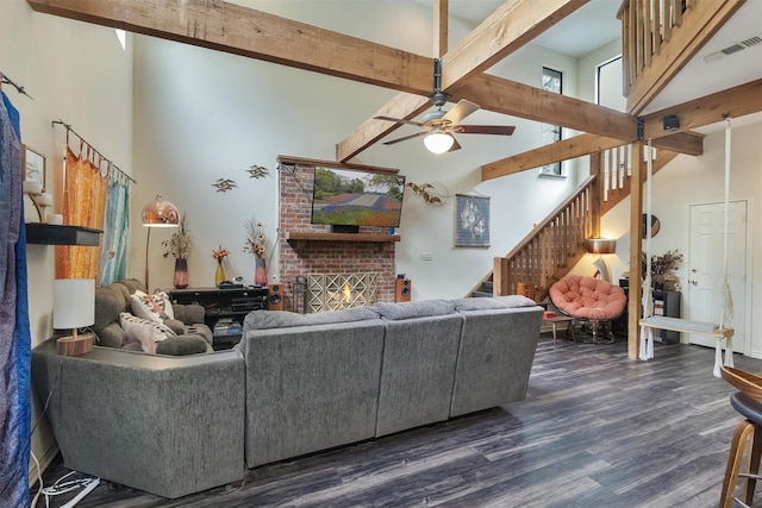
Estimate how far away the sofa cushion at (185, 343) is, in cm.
238.3
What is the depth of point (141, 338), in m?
2.90
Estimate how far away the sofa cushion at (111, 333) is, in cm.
265.2
